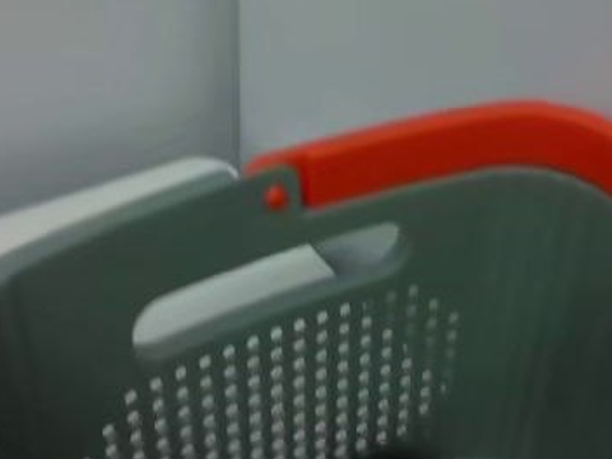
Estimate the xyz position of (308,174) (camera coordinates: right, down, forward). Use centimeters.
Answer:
(0.1, -1.9, 37.3)

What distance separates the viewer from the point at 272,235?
1.237 ft

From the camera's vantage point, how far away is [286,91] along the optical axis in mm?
654

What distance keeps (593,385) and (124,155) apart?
0.391 meters

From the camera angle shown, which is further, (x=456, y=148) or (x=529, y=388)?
(x=529, y=388)

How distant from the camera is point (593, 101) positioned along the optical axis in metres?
0.414

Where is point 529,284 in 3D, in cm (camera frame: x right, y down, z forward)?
(9.2, 2.3, 43.3)

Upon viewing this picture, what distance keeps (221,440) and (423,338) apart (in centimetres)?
9.4

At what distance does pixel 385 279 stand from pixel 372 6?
17.5 cm

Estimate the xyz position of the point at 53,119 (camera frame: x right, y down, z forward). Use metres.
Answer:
(-0.163, -0.071, 0.683)

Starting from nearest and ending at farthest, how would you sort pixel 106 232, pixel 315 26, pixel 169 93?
pixel 106 232, pixel 315 26, pixel 169 93

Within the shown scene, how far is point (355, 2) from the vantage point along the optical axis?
21.41 inches

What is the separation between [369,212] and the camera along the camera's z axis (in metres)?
0.394

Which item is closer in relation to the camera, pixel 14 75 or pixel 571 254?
pixel 571 254

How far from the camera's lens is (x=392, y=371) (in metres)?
0.449

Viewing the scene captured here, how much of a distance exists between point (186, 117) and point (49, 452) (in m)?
0.388

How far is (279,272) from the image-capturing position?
635mm

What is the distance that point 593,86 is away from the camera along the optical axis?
0.412 meters

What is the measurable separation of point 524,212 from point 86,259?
17.4cm

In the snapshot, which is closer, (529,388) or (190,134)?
(529,388)

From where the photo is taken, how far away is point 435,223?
0.409 meters

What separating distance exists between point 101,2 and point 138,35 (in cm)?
3.4

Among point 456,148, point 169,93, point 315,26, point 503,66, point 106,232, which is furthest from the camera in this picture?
point 169,93
